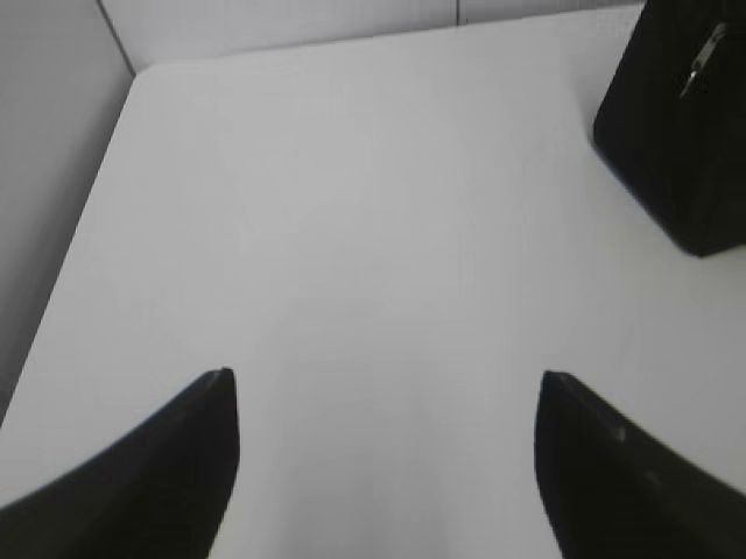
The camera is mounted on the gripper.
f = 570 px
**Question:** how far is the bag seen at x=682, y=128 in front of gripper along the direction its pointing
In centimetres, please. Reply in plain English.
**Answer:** Projected onto the approach axis, the distance from the fingertips to the bag seen at x=682, y=128 comes to 25.9 centimetres.

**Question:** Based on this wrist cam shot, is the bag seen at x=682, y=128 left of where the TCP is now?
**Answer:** No.

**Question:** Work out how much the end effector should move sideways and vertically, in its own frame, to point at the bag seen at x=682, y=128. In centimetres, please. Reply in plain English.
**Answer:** The alignment correction needed for the bag seen at x=682, y=128 in the tool frame is 18.3 centimetres right and 2.6 centimetres up.

